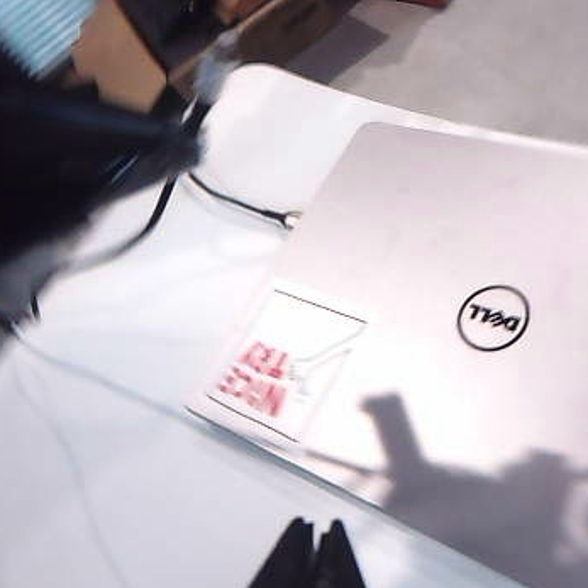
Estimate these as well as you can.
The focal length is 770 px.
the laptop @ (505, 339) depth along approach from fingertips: 26 centimetres
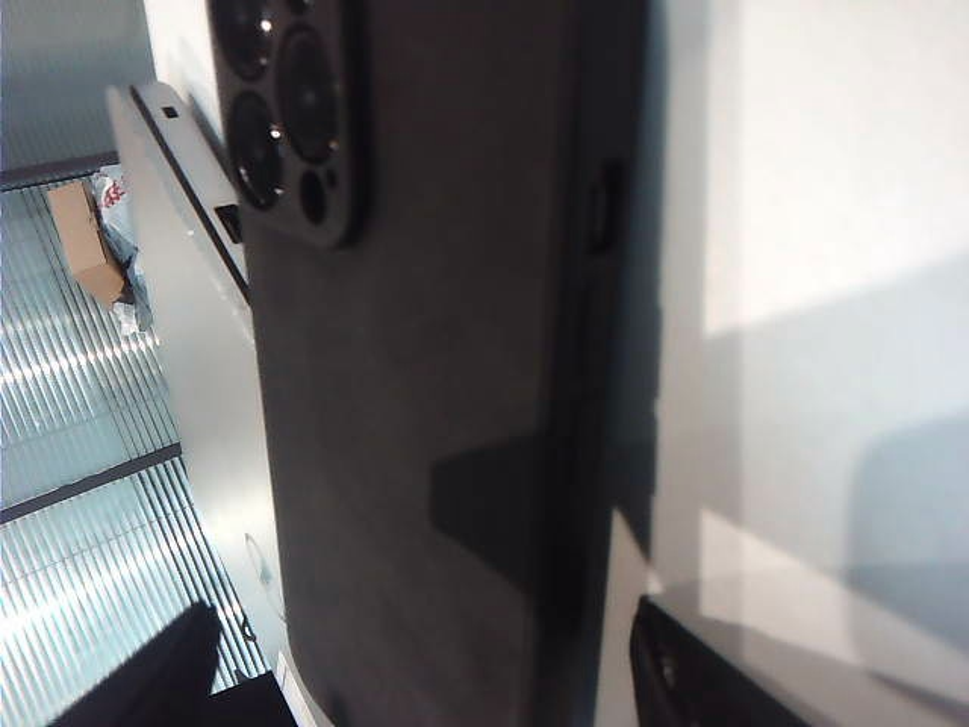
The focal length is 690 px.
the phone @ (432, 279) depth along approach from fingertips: 2 centimetres
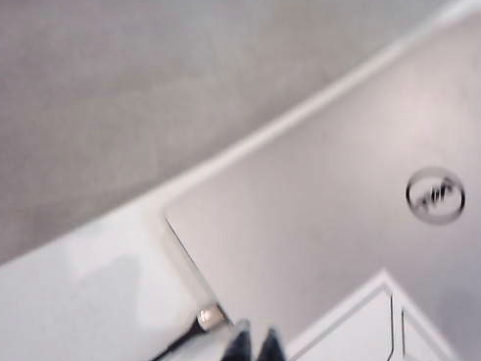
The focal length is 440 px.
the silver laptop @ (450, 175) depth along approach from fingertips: 21 centimetres
